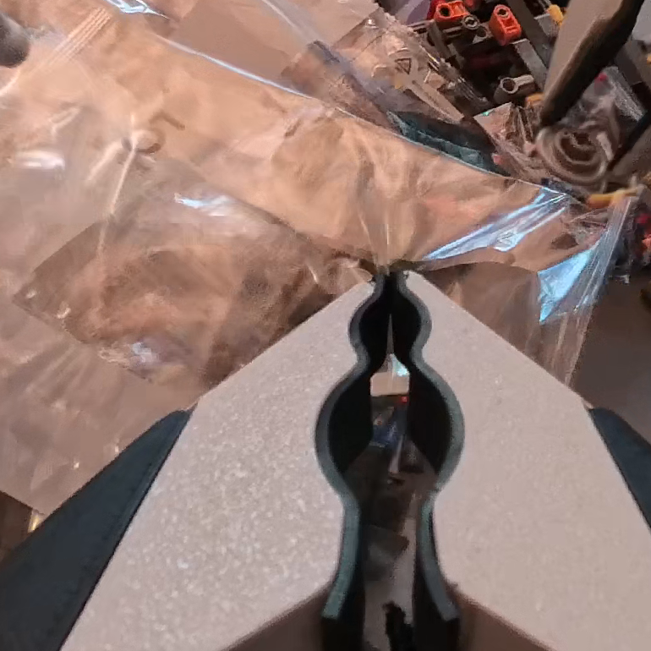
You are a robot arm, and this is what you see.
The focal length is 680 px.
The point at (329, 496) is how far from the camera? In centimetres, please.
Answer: About 8.1 centimetres from the camera.
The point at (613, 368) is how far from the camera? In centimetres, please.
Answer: About 22.4 centimetres from the camera.
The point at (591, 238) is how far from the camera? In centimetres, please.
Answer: About 20.5 centimetres from the camera.
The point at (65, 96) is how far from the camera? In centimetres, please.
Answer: About 24.9 centimetres from the camera.
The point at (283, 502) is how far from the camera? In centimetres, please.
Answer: About 8.1 centimetres from the camera.
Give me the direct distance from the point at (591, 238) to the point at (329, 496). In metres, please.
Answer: I get 0.156 metres.
